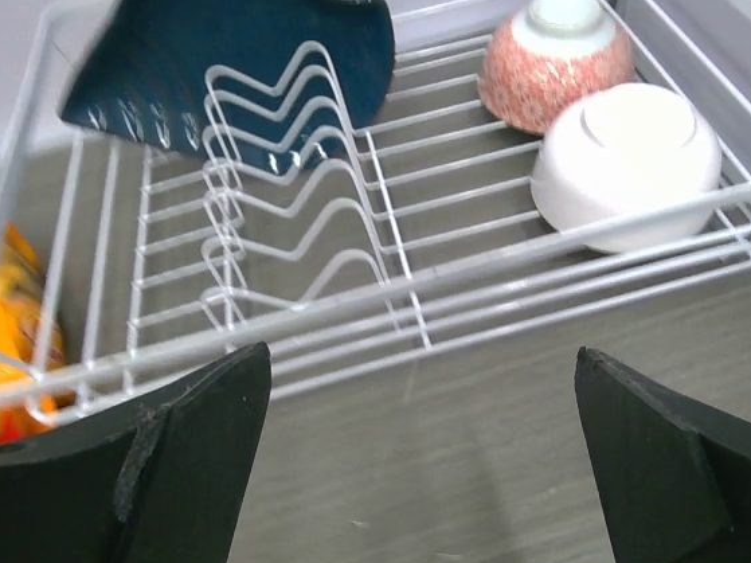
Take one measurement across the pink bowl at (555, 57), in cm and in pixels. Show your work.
Actual size: about 10.1 cm
Opposite edges: (481, 100), (614, 19)
Size in pixels = sqrt((614 - 481)^2 + (100 - 19)^2) = 156 px
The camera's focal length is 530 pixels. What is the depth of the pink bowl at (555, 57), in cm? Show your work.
Distance from the camera = focal length * actual size / size in pixels = 530 * 10.1 / 156 = 34.3 cm
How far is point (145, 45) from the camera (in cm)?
31.2
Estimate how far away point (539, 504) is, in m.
0.260
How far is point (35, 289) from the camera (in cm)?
33.8
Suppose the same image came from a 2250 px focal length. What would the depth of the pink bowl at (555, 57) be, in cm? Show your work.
Distance from the camera = focal length * actual size / size in pixels = 2250 * 10.1 / 156 = 145.7 cm
